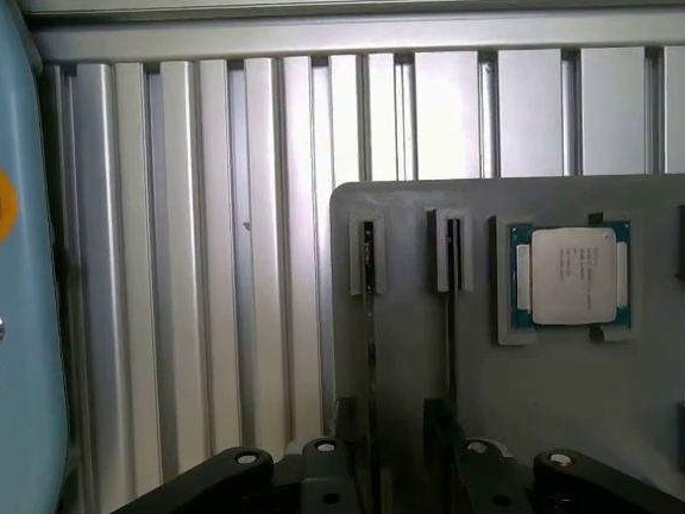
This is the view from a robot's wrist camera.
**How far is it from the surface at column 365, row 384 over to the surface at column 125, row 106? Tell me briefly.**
0.176 m

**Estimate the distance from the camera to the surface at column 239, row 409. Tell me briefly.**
Somewhere near 0.229 m.

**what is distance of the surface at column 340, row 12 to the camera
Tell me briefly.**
0.232 m.

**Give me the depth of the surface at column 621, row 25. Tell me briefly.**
Maybe 0.222 m.

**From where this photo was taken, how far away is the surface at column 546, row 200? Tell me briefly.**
Close to 0.213 m.

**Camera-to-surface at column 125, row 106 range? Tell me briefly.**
0.230 m, roughly.

